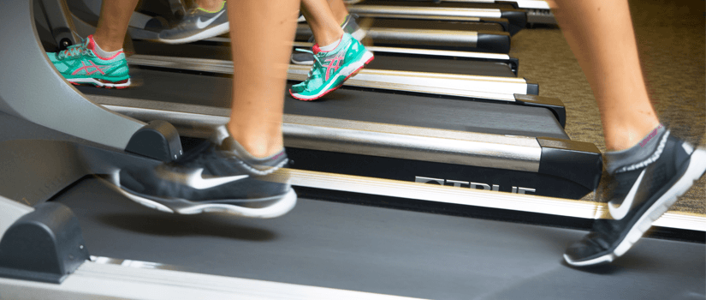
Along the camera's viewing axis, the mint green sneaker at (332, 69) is one hundred sixty-three centimetres out.
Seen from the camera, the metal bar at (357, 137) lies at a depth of one hundred forty centimetres.
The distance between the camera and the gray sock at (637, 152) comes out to one hundred six centimetres.
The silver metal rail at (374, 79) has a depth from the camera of one hundred ninety centimetres.
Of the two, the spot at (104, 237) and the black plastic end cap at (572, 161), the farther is the black plastic end cap at (572, 161).
